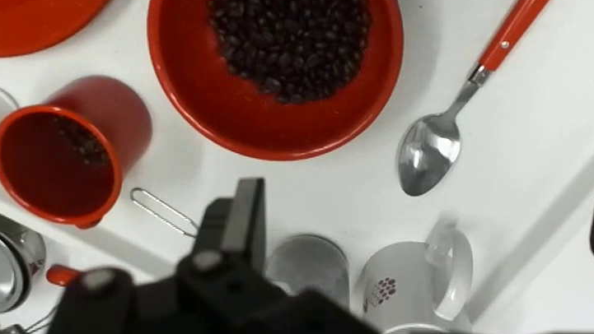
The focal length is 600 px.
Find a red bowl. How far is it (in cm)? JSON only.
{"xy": [273, 131], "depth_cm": 43.6}
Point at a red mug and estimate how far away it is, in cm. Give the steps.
Position in the image: (72, 141)
Opposite edges: (29, 210), (107, 77)
Span in the image = sqrt((107 - 29)^2 + (210 - 77)^2) = 154 px
True span ≈ 11.2 cm
Depth = focal length * true span / span in the image = 600 * 11.2 / 154 = 43.6 cm
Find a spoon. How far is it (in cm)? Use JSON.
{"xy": [431, 143], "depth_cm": 46.0}
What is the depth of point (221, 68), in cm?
44.6
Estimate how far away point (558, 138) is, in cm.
45.0
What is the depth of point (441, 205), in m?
0.484
